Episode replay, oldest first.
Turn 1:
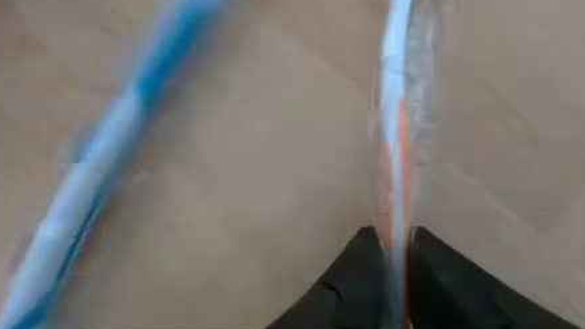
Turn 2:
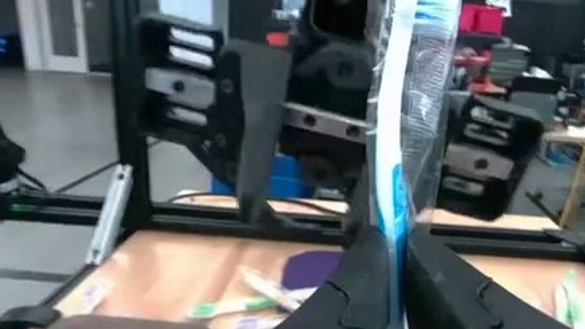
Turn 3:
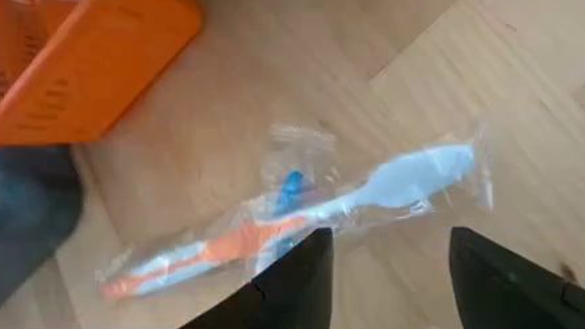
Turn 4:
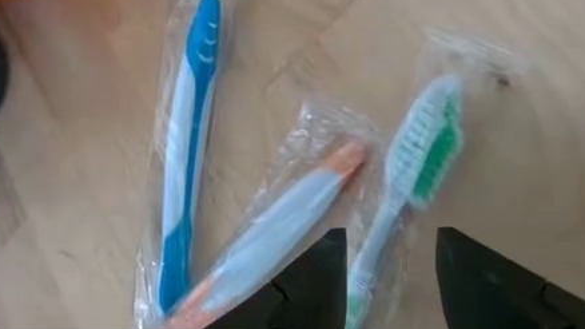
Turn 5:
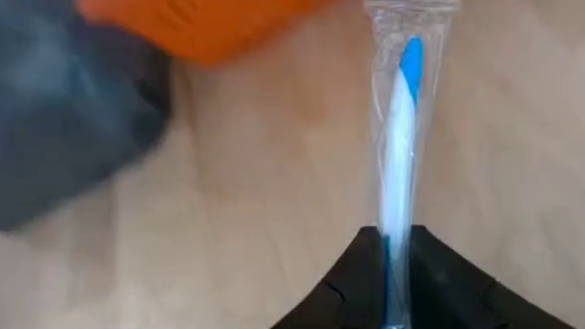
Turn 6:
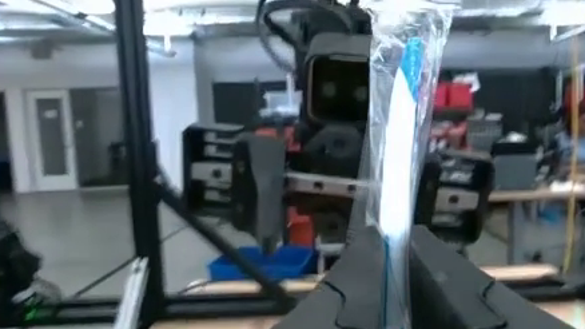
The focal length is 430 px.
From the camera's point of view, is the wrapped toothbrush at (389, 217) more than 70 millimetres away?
Yes.

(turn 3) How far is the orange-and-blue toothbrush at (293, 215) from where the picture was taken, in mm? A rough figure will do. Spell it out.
One hundred sixty-one millimetres.

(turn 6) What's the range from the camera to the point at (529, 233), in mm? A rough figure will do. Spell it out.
Three thousand four hundred five millimetres.

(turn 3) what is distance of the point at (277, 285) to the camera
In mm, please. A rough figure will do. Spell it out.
Seventy-two millimetres.

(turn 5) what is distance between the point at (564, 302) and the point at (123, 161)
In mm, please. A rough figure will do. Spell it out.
One hundred eighty millimetres.

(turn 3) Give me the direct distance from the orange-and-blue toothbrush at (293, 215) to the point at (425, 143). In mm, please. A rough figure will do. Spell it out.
Fifty-five millimetres.

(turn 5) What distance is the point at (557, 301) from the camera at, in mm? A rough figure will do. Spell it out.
One hundred three millimetres.

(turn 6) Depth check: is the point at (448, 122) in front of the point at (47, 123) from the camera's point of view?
Yes.

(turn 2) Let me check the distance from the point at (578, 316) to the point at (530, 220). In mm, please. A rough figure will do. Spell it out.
Three hundred seven millimetres.

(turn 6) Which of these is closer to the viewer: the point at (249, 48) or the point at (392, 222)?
The point at (392, 222).

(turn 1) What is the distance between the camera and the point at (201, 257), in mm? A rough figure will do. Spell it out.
One hundred fourteen millimetres.

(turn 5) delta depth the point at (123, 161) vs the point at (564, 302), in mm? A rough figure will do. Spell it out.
One hundred two millimetres.

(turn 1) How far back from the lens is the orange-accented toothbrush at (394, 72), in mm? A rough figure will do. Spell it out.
One hundred seventeen millimetres.

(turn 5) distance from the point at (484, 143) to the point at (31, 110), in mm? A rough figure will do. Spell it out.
One hundred fifty-seven millimetres.

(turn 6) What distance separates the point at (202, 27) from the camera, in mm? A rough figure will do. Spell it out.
Five thousand thirty millimetres.

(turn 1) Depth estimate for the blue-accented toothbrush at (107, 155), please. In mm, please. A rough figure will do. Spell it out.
One hundred twenty-two millimetres.

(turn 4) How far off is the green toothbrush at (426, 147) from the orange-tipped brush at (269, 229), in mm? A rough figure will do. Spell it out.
Fifty-seven millimetres.

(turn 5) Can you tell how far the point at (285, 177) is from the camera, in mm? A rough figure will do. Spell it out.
One hundred sixty-three millimetres.

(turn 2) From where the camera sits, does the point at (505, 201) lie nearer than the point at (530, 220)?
Yes.

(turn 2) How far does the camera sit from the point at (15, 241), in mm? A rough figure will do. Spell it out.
Two thousand four hundred seventy-three millimetres.

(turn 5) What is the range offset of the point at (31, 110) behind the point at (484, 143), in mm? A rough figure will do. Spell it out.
Thirty-five millimetres.

